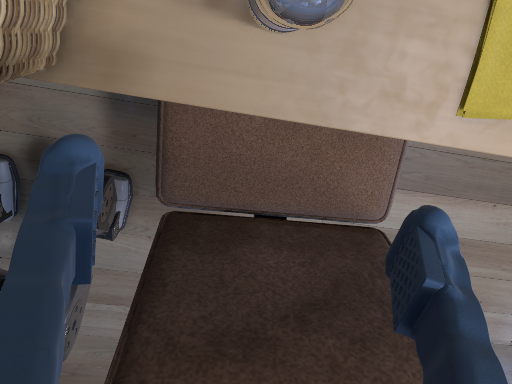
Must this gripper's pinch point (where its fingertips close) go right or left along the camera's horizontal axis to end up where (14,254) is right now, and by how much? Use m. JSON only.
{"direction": "left", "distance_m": 0.049}

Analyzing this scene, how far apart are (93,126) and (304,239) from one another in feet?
2.519

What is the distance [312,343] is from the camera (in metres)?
0.466

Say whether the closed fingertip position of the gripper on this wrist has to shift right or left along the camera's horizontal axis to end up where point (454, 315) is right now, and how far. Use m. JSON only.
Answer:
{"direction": "right", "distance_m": 0.048}

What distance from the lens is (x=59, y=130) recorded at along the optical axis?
1131 millimetres

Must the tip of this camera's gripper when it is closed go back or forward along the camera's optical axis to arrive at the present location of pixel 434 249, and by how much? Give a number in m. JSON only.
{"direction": "back", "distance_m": 0.019}

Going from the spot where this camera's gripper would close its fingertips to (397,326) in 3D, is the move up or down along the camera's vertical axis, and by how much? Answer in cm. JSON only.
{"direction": "down", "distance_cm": 3.4}

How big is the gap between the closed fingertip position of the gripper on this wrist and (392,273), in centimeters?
5.2

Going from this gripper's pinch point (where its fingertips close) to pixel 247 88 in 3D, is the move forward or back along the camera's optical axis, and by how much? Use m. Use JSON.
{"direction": "forward", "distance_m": 0.255}

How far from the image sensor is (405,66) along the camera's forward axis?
39.3 centimetres

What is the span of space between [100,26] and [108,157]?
0.858 metres

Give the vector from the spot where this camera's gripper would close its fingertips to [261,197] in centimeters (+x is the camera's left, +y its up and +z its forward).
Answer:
(-1.0, -0.6, 60.4)

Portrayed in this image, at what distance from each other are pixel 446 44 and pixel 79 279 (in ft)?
1.335

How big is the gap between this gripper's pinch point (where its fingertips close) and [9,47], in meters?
0.232

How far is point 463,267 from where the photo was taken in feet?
0.376

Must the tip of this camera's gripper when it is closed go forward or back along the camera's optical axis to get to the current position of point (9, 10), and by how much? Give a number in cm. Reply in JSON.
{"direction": "forward", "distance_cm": 11.3}

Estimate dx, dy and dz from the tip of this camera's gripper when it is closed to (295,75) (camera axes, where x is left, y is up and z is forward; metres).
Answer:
(-0.039, 0.121, 0.254)

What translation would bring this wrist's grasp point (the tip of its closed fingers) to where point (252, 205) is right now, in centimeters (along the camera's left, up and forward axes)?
(0.7, -2.1, 61.4)

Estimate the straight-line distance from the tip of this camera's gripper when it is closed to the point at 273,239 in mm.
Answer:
528

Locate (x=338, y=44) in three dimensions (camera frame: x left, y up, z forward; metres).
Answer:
(-0.080, 0.144, 0.381)
